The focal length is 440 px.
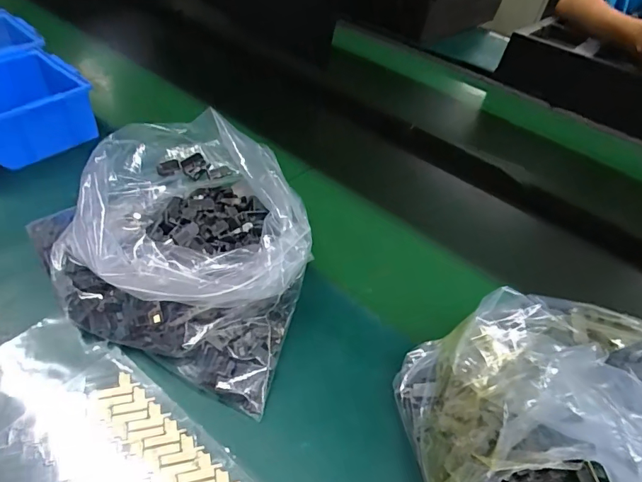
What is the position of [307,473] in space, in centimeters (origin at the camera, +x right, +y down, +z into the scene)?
(-0.9, 15.2, 29.0)

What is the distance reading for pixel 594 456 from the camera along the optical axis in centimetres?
20.4

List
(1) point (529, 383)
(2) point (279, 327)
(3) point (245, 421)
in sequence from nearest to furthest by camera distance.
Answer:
1. (1) point (529, 383)
2. (3) point (245, 421)
3. (2) point (279, 327)

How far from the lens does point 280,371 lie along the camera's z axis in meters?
0.333

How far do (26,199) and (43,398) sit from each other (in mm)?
208

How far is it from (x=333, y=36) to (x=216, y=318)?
2.025ft

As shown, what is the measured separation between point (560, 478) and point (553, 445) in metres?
0.071

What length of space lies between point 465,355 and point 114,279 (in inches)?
9.07

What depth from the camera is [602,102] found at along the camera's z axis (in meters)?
0.796

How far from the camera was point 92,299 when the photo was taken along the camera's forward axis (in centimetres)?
32.7

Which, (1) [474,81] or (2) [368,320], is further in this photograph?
(1) [474,81]

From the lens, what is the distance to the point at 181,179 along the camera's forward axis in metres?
0.390

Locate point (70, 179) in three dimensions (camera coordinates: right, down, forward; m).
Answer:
(-0.249, -0.061, 0.436)

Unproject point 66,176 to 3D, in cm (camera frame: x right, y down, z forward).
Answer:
(-25.5, -6.5, 44.1)

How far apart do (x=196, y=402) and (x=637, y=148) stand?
863mm

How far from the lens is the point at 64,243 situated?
320 mm

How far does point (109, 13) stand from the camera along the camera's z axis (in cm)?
76.3

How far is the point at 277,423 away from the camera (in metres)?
0.309

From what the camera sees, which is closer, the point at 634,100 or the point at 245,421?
the point at 245,421

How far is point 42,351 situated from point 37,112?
243mm

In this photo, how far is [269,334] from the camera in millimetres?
331

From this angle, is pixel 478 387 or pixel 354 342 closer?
pixel 478 387

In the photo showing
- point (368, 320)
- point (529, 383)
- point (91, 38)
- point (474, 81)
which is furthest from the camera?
point (474, 81)
